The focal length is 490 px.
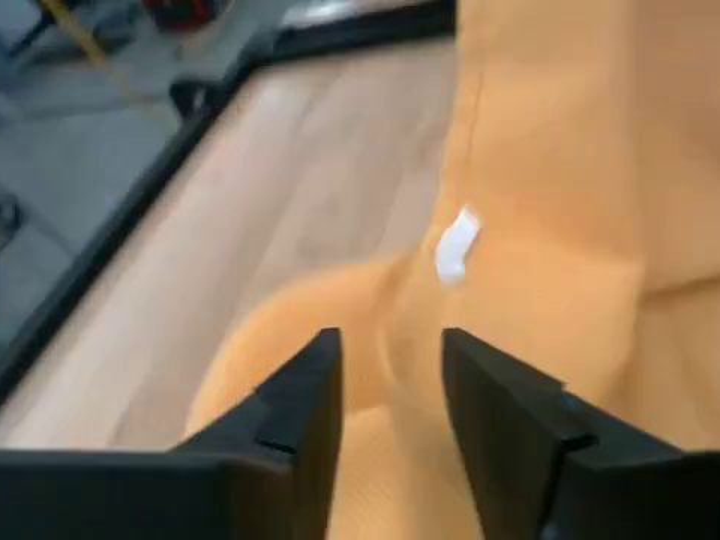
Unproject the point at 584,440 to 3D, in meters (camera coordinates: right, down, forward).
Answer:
(0.028, 0.021, 0.061)

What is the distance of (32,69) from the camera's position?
461.3 centimetres

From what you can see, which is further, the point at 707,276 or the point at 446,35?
the point at 446,35

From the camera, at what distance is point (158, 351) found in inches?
13.55

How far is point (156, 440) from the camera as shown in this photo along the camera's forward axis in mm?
294

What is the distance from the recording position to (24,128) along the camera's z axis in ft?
11.667

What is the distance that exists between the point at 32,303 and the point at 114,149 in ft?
3.922

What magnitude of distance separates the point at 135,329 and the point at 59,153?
10.824ft

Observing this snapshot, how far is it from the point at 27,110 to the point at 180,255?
175.50 inches

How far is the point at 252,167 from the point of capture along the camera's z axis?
1.562ft

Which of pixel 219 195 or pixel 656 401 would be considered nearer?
pixel 656 401

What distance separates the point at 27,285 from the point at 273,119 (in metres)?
2.166

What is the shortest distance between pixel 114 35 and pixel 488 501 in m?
5.504

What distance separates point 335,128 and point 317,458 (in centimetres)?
43.8

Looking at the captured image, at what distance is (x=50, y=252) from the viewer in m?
2.292

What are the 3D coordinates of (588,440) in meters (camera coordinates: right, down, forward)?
(0.029, 0.021, 0.061)

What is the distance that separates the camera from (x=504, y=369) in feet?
0.276

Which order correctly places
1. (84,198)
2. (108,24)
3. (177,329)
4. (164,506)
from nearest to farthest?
(164,506) < (177,329) < (84,198) < (108,24)

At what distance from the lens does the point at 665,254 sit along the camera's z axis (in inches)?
9.73

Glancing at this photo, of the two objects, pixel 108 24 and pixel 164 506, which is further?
pixel 108 24

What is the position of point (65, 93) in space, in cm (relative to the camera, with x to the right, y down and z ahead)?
(-237.1, -141.9, 383.9)

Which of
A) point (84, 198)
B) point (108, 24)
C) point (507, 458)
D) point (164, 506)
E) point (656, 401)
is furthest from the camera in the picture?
point (108, 24)

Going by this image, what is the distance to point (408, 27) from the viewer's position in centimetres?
55.6
